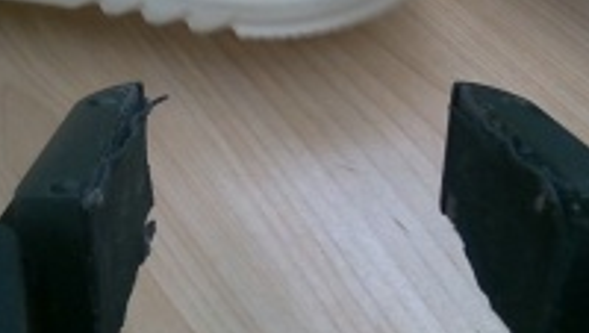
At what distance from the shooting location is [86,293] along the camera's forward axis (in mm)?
74

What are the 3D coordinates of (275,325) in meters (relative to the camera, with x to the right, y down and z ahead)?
(-0.006, 0.046, 0.192)

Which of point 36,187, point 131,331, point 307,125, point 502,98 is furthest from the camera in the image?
point 307,125

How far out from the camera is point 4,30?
24.7 cm

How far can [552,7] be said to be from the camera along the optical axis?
237 millimetres

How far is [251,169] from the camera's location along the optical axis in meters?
0.214

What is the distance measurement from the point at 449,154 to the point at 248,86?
0.442 feet

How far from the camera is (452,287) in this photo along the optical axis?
0.638 feet

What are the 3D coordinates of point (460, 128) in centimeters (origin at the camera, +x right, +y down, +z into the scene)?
(2.4, -0.6, 9.6)

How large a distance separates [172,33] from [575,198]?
19.3 cm

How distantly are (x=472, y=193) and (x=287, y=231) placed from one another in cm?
11.4

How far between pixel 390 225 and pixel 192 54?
0.314ft

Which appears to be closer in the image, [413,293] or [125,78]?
[413,293]

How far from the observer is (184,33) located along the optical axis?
241 mm

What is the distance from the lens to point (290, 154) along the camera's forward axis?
0.216 m

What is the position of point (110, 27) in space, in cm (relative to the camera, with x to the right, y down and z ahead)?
(-7.3, -5.5, 24.4)

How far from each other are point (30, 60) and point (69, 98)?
0.088 ft

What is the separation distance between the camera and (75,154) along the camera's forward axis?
3.09 inches

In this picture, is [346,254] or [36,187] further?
[346,254]

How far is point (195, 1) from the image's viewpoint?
0.197 meters

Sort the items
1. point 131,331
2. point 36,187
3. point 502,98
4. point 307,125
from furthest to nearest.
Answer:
point 307,125 → point 131,331 → point 502,98 → point 36,187

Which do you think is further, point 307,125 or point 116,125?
point 307,125

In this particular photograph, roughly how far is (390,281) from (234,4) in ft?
0.316
